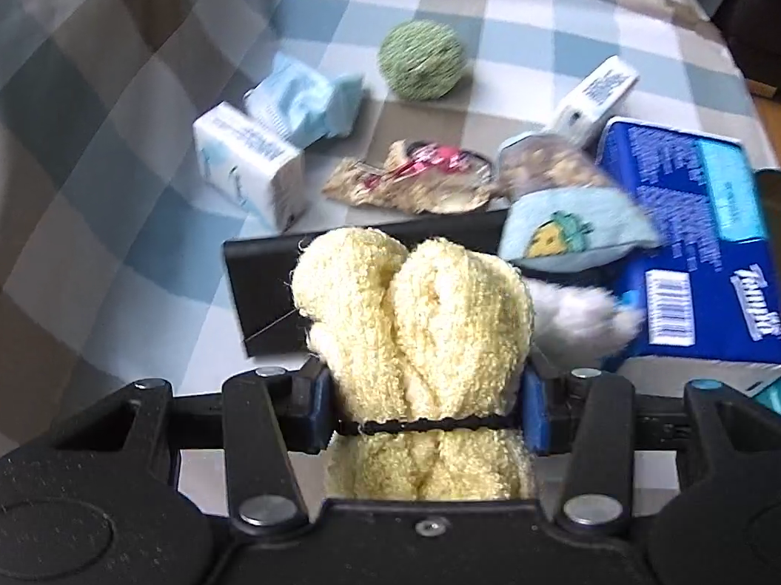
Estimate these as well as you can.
**Would the left-right distance between the light blue pouch and the blue tissue pack start shrinking if the light blue pouch rolled toward the right of the picture?**
yes

**After rotating the image 180 degrees, would the green ball be shown lower than the light blue pouch?**
yes

**Is the claim 'the green ball is nearer the camera than the yellow towel roll' false?**
yes

**To fix the centring error on the light blue pouch, should the camera be rotated right or left?**
right

**If the image is rotated 180 degrees, which side of the yellow towel roll does the blue tissue pack end up on: right or left?**
left

**If the light blue pouch were picked up and set down right beside the green ball, would it have moved mostly toward the camera or away from the camera?**
away from the camera

